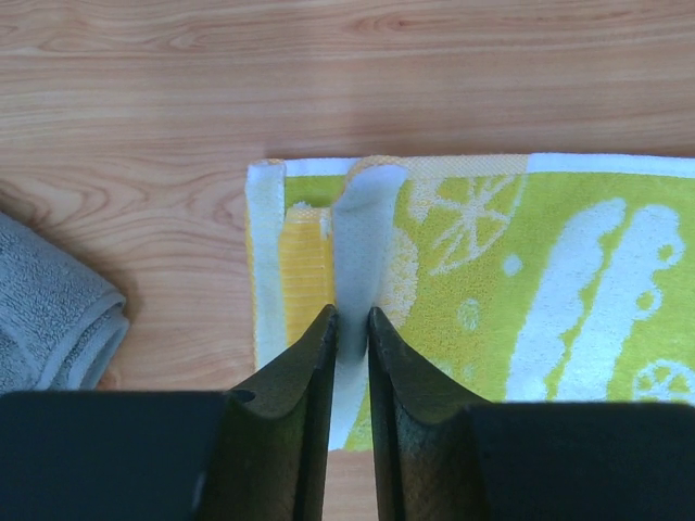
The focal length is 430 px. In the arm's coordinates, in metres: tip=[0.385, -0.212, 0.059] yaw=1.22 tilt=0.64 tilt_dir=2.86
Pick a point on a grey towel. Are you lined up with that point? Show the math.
Grey towel: at (63, 325)
Going straight down, the gripper lands at: (352, 319)
Gap right in the image ≈ -0.120 m
Gap up in the image ≈ -0.011 m
Image right, in the arm's axes = (cos(yaw), sin(yaw)) = (cos(1.22), sin(1.22)) = (0.344, 0.939)
Image up, in the arm's axes = (-sin(yaw), cos(yaw)) = (-0.939, 0.344)
Move = gap right × image right + gap up × image up = -0.120 × (0.344, 0.939) + (-0.011) × (-0.939, 0.344) = (-0.031, -0.116) m
Goal = tip + move = (0.385, -0.212) + (-0.031, -0.116) = (0.354, -0.328) m
Distance to move = √((-0.031)² + (-0.116)²) = 0.120 m
Lined up (within 0.02 m)? 0.120 ≥ 0.02, so no
